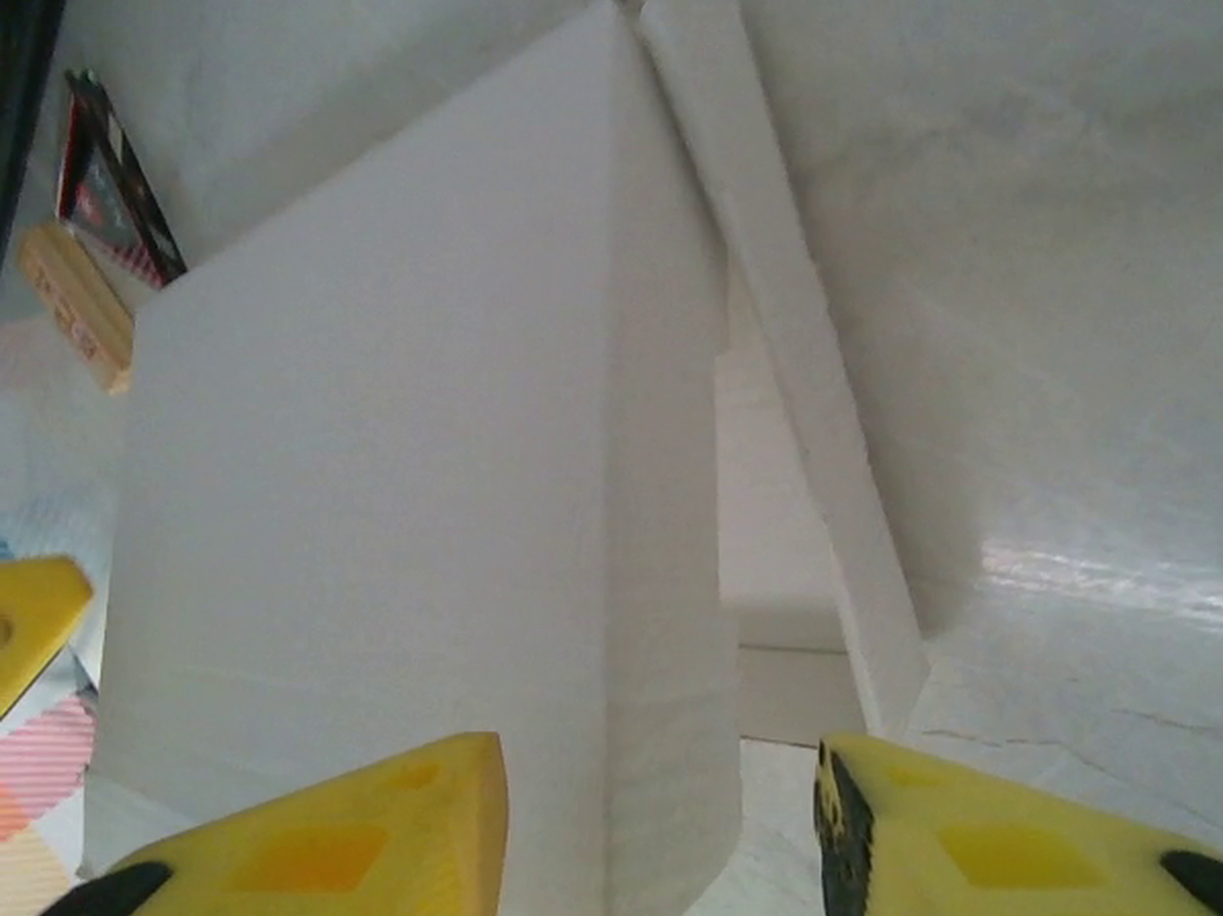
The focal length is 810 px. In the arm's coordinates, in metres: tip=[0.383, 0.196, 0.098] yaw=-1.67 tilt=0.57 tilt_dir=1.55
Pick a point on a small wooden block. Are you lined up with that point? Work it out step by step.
Small wooden block: pixel (56, 265)
Spot straight below the gripper: (855, 522)
Error right in the image: about -0.311 m
Error up in the image: about 0.004 m
Image right, in the arm's axes = (cos(yaw), sin(yaw)) = (cos(-1.67), sin(-1.67)) = (-0.099, -0.995)
Image up, in the arm's axes = (-sin(yaw), cos(yaw)) = (0.995, -0.099)
Move = error right * image right + error up * image up = -0.311 * (-0.099, -0.995) + 0.004 * (0.995, -0.099) = (0.035, 0.309) m
Goal = tip + move = (0.383, 0.196) + (0.035, 0.309) = (0.418, 0.505) m
Distance to move = sqrt(0.035^2 + 0.309^2) = 0.311 m
Lined up (within 0.02 m)? 0.311 >= 0.02, so no
